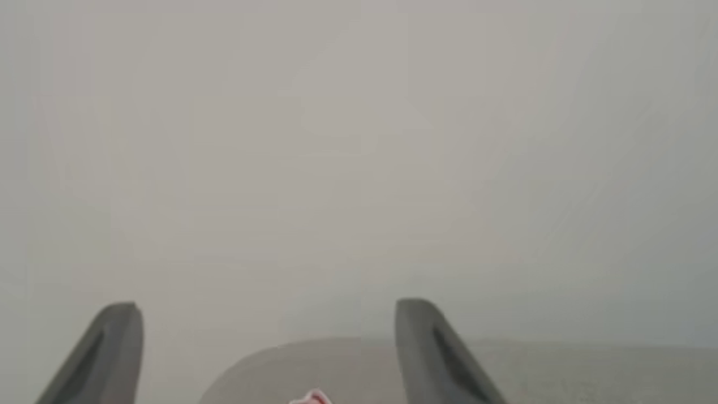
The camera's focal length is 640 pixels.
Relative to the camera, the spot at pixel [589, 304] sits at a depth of 0.607 metres.
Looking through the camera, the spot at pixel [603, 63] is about 0.540 metres away.
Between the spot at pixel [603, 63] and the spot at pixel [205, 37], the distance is 0.323 metres.
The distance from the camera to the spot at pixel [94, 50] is 0.538 metres.
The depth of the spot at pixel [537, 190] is 0.572 metres.
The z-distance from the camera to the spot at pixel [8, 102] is 0.550 metres.
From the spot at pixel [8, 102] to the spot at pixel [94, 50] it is 0.098 metres.
